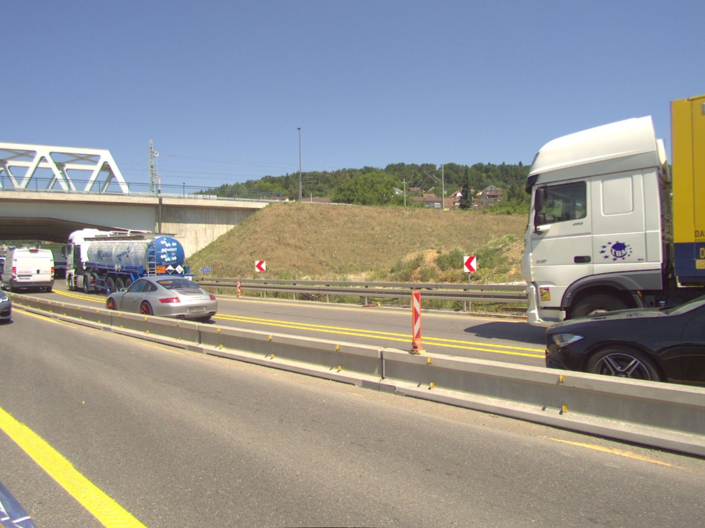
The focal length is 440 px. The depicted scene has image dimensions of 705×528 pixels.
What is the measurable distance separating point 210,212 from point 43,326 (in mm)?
34064

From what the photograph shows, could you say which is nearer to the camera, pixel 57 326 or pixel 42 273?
pixel 57 326

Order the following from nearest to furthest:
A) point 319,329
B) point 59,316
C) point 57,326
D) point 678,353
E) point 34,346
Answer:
point 678,353
point 34,346
point 319,329
point 57,326
point 59,316

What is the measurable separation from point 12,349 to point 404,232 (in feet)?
127

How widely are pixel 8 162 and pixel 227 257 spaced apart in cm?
4513

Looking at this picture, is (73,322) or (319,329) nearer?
(319,329)

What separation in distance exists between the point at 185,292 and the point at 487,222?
1821 inches

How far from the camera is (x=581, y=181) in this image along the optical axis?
26.1 feet

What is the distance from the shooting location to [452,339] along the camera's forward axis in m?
9.24

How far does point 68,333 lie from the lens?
34.2 ft

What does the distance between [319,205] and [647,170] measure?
3987 cm

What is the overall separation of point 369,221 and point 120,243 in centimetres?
2731

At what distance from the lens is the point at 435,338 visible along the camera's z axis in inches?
375

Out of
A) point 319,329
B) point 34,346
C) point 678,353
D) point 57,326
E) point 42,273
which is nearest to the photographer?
point 678,353

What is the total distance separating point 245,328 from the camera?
1105 centimetres

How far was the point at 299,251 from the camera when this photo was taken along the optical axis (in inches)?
1433

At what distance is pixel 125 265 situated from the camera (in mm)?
21115

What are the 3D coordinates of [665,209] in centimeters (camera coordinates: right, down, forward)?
(498, -85, 723)

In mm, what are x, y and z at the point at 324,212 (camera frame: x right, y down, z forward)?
(-2895, -5157, 45044)

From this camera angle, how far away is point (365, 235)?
139 ft

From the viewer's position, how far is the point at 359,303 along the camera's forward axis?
18.5 meters

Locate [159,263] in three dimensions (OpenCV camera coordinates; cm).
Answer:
(-855, -3, 1913)

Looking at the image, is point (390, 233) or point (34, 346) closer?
point (34, 346)
